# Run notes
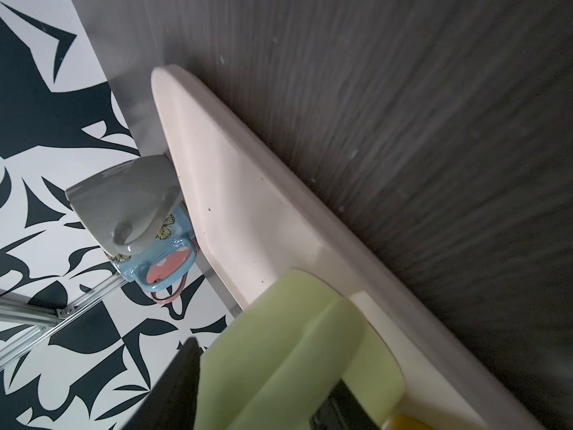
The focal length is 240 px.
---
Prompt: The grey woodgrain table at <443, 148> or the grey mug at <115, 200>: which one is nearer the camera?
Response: The grey woodgrain table

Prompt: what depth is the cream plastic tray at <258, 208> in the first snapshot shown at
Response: About 13.5 cm

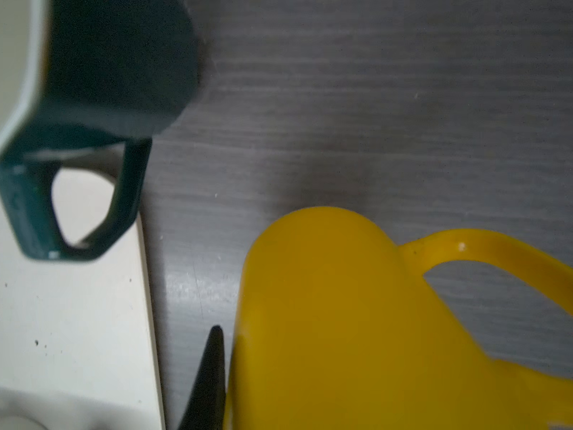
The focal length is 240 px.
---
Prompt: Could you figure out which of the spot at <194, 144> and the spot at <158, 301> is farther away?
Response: The spot at <158, 301>

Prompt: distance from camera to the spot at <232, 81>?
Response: About 14.2 cm

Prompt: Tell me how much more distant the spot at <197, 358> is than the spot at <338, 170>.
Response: About 5.1 cm

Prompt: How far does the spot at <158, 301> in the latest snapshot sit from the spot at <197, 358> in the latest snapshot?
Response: About 6.2 cm

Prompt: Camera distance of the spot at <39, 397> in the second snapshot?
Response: About 23.1 cm

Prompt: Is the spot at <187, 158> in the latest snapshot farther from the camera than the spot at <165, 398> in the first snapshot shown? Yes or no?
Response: Yes

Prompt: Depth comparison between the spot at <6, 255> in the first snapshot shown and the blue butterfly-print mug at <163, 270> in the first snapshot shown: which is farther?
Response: The spot at <6, 255> in the first snapshot shown

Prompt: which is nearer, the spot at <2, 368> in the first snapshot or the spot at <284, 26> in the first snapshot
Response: The spot at <284, 26> in the first snapshot

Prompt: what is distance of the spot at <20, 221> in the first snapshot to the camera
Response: About 36.9 cm

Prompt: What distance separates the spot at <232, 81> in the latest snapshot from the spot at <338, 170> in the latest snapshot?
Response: About 8.2 cm

